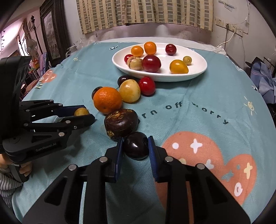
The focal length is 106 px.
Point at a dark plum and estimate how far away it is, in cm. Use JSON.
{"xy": [136, 147], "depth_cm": 10.7}
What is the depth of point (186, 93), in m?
0.179
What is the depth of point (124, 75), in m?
0.202
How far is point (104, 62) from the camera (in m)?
0.315
